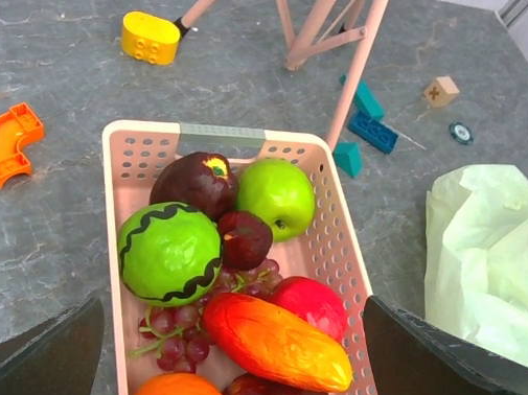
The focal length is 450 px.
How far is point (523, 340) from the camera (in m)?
0.369
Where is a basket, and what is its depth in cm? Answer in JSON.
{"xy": [319, 255], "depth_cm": 43.6}
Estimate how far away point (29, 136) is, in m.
0.418
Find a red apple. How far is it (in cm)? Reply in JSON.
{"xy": [301, 295], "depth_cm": 36.4}
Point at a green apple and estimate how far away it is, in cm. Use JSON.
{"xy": [276, 195], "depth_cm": 39.8}
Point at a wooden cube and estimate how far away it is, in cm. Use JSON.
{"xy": [442, 91], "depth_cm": 64.0}
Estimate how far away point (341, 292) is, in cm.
40.4
